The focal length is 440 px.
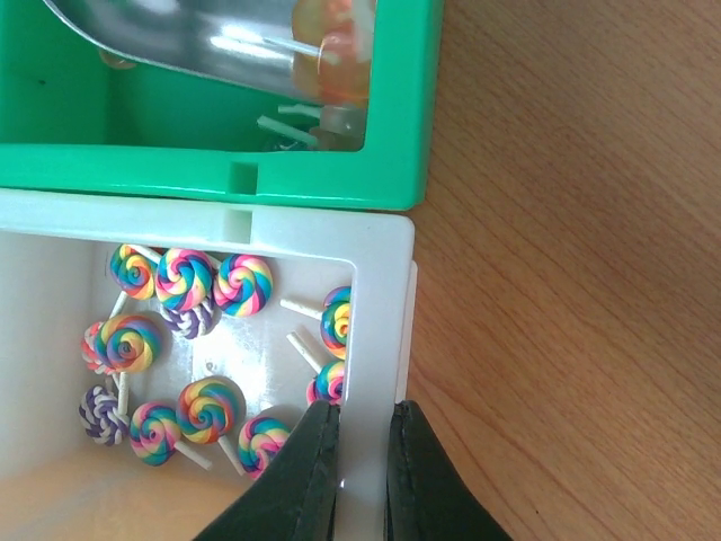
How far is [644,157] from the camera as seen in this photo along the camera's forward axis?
13.8 centimetres

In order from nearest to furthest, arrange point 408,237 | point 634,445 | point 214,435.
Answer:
point 408,237
point 634,445
point 214,435

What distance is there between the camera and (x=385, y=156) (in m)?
0.082

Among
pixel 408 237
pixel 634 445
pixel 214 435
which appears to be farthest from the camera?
pixel 214 435

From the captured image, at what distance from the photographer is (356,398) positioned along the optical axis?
0.269ft

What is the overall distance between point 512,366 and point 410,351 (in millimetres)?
35

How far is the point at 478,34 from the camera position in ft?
0.494

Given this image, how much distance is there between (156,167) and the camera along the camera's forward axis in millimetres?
96

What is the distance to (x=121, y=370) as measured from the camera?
0.591ft

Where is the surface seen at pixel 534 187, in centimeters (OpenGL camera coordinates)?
(5.8, 2.7, -14.7)

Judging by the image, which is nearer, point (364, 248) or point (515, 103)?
point (364, 248)

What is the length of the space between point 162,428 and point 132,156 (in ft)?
0.408

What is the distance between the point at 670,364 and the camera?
13.7 centimetres

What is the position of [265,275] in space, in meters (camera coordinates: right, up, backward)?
(-0.035, -0.002, -0.162)

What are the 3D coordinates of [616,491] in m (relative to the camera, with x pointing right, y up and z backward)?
(0.083, -0.072, -0.142)

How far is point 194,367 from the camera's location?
7.01 inches

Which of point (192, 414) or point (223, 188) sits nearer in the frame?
point (223, 188)

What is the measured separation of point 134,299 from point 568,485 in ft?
0.580

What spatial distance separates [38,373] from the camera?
172 mm

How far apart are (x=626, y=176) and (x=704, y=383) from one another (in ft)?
0.224

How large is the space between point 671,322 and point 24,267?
22.4cm

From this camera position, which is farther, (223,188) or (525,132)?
(525,132)

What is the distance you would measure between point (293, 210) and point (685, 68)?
133mm
